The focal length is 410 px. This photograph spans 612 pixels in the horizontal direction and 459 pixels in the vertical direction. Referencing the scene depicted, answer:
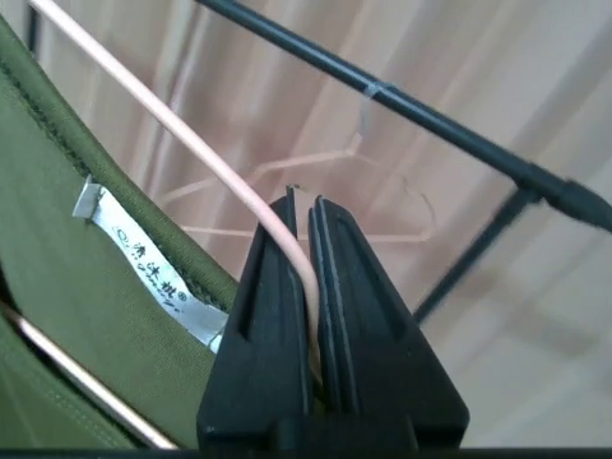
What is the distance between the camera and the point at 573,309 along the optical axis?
2.227 feet

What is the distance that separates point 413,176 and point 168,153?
46.3 cm

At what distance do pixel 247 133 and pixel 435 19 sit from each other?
0.329 m

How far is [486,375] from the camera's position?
789mm

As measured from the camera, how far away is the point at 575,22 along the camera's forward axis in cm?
51.4

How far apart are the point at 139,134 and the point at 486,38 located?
604mm

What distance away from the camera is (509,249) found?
66.8 cm

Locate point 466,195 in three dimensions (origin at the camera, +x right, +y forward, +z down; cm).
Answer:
(24.0, 65.1, -5.1)

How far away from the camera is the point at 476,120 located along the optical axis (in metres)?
0.601

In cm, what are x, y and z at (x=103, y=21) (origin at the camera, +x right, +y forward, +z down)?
(-34.5, 68.7, -35.6)

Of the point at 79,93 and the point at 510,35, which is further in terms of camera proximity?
the point at 79,93

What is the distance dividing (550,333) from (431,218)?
273 mm

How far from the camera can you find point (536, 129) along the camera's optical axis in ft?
1.903

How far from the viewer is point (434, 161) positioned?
2.116 feet

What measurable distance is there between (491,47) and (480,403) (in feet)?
2.090

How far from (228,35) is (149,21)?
0.142 m

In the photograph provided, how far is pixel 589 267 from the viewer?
64.2 cm

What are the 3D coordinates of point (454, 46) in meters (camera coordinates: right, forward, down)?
(0.194, 0.565, -0.241)

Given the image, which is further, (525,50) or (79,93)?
(79,93)

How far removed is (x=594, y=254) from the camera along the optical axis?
2.076 ft

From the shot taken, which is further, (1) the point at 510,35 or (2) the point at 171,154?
(2) the point at 171,154
